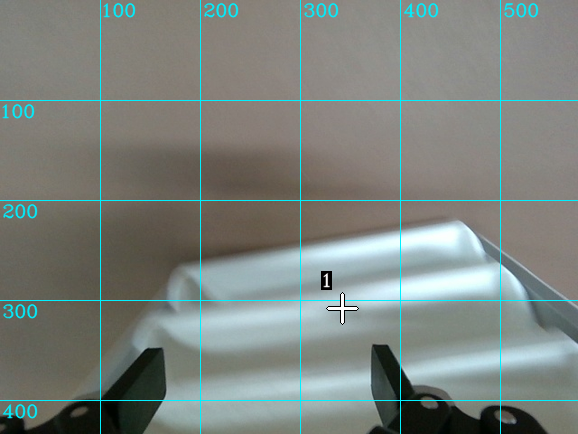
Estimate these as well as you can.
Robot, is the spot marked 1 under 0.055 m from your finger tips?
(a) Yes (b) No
b

